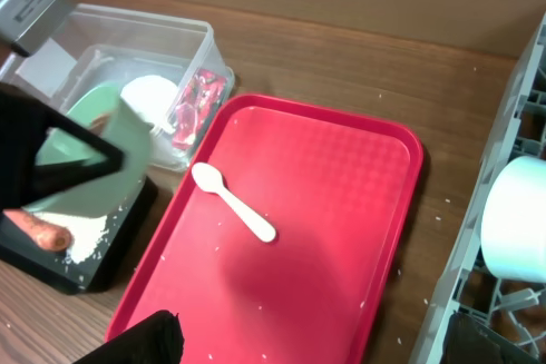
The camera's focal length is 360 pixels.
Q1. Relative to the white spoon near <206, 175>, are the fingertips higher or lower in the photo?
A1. lower

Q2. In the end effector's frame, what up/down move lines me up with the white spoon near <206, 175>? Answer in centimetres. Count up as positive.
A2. -10.7

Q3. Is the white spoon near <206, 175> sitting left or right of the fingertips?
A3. left

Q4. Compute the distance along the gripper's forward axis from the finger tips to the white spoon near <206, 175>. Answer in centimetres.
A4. 39.0

